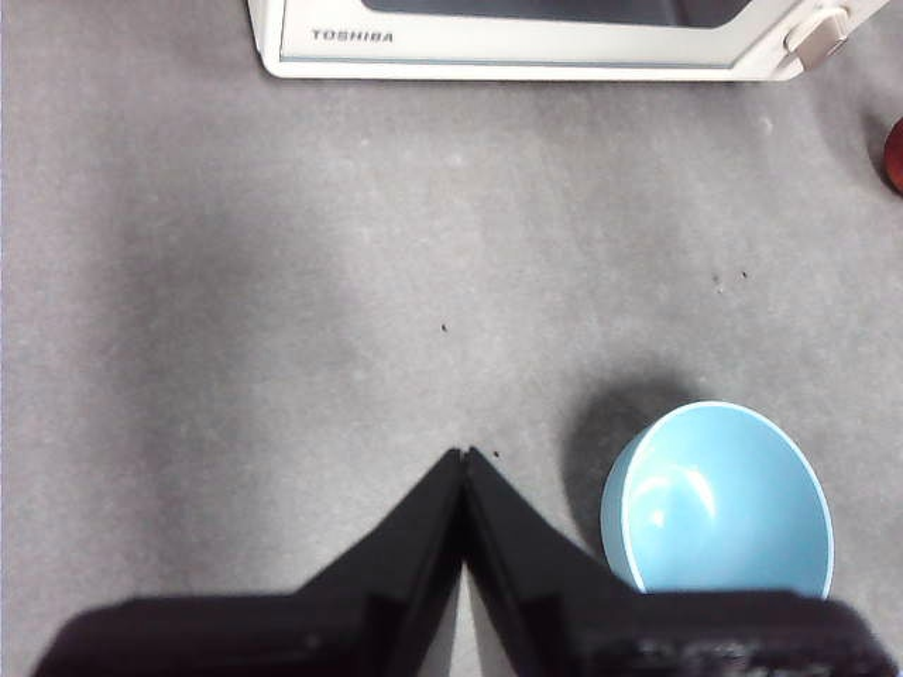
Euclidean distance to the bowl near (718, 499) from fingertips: 289 millimetres
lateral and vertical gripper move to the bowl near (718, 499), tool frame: 145 millimetres to the right; 142 millimetres down
